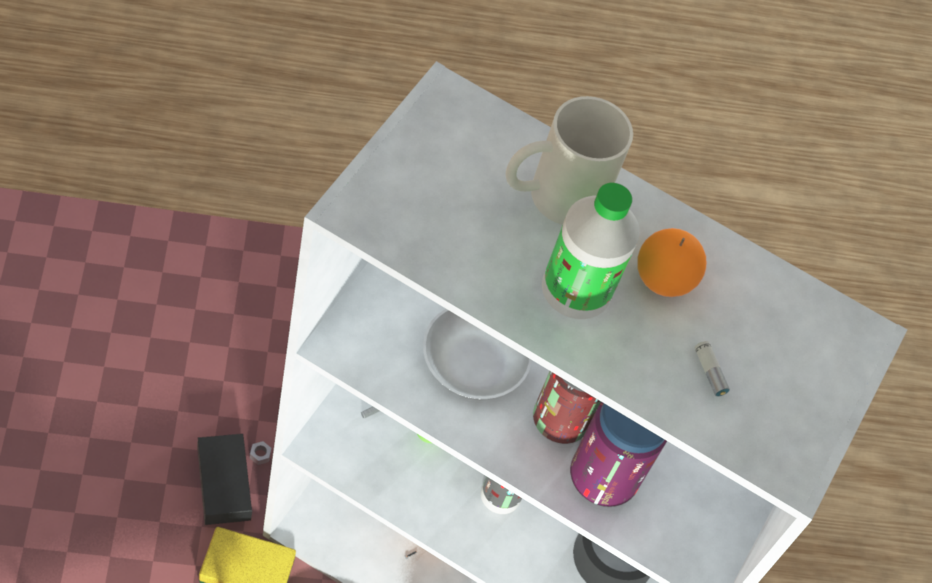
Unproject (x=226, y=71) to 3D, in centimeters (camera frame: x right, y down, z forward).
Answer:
(-52.5, -48.4, 339.9)

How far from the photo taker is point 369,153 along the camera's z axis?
4.791 ft

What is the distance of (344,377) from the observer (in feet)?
5.264

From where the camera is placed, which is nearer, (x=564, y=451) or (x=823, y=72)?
(x=564, y=451)

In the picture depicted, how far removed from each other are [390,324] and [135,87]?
186.3 centimetres

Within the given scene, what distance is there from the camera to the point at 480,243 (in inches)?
56.17

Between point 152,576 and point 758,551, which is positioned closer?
point 758,551

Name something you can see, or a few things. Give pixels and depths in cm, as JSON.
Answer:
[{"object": "mug", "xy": [569, 168], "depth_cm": 138.6}, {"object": "bottle", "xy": [591, 253], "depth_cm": 131.5}]

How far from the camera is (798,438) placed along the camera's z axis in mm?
1371

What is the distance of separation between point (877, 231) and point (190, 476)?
6.374 feet

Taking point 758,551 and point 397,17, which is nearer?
point 758,551

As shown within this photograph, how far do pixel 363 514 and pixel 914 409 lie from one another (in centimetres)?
158.7

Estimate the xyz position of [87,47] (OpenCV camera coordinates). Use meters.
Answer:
(-0.825, -0.532, 3.371)

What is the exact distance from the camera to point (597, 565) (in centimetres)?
175.0

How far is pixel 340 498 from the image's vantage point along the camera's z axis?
6.748 ft

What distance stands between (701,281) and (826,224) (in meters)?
2.089

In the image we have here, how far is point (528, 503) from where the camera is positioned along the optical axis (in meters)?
1.830

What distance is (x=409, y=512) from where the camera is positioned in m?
1.799
